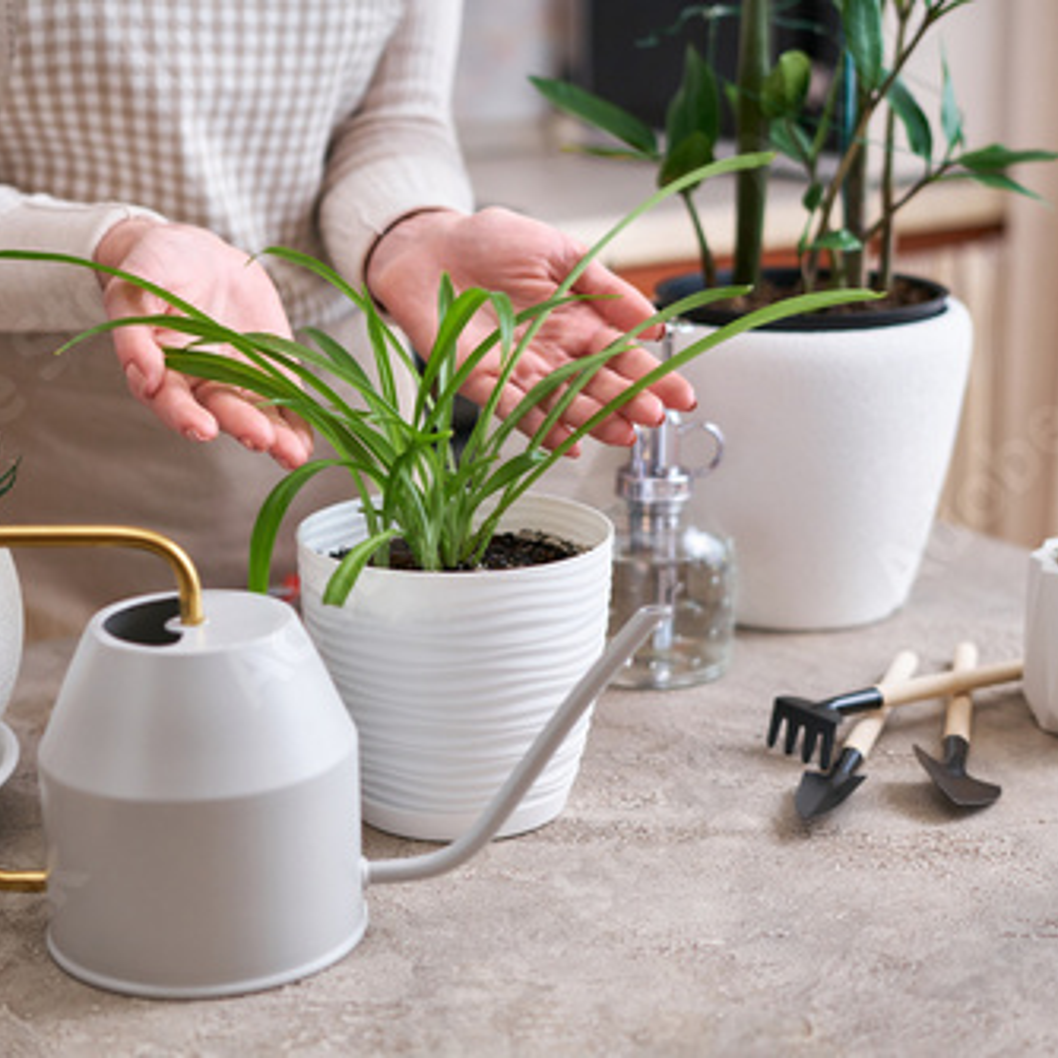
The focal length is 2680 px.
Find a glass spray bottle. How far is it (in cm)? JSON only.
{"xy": [669, 565], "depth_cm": 151.6}
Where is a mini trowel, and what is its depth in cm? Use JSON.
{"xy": [850, 752], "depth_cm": 136.0}
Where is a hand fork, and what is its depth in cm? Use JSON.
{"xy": [866, 701], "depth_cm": 142.0}
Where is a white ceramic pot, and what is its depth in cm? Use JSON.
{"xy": [460, 669], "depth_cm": 126.1}
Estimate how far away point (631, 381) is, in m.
1.377
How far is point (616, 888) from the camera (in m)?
1.255
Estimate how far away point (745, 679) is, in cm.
151.3
